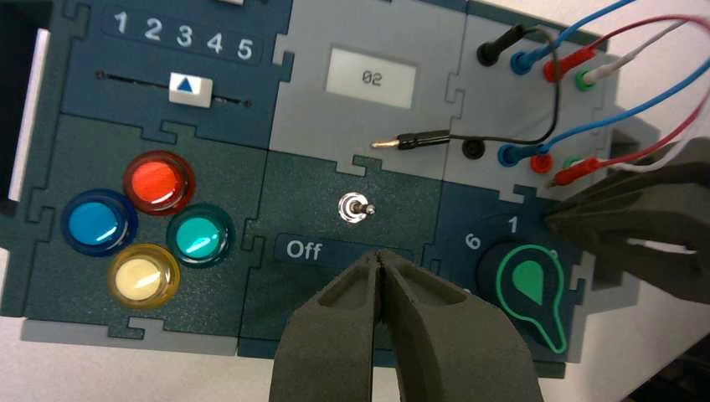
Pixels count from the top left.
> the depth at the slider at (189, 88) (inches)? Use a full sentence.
The slider at (189, 88) has a depth from the camera of 6.9 inches.
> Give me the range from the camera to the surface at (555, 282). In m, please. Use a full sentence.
Seen from the camera, the surface at (555, 282) lies at a depth of 0.210 metres.
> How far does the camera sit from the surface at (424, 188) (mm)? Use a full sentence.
The range from the camera to the surface at (424, 188) is 218 millimetres.
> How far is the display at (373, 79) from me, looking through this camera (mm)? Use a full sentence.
The display at (373, 79) is at a depth of 209 millimetres.
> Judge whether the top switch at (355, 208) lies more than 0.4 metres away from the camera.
No
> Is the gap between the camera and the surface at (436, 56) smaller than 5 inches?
No
